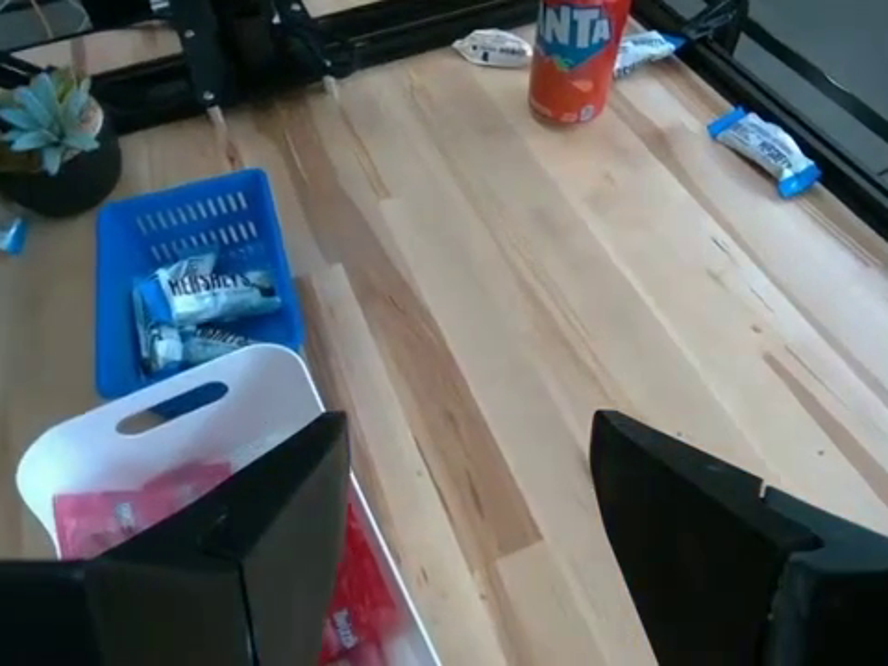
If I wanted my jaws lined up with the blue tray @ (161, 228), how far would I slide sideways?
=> Left 19.1 centimetres
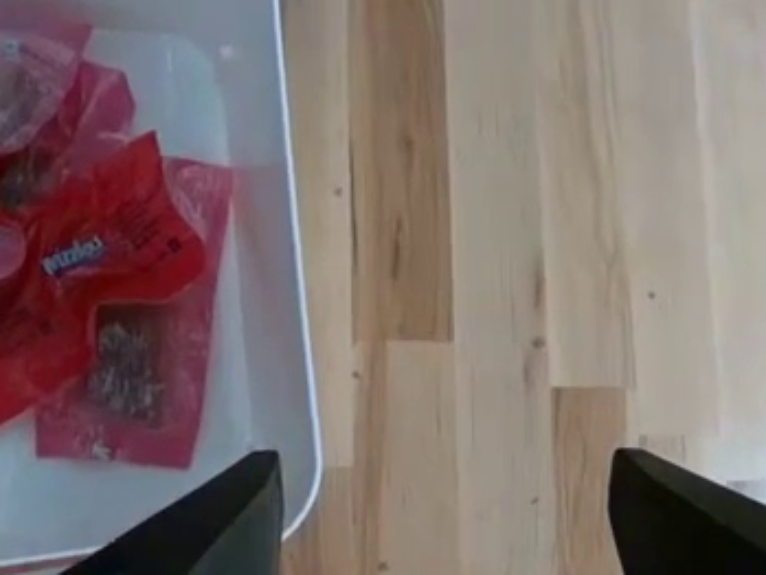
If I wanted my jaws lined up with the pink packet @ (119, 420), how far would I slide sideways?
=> Left 10.3 centimetres
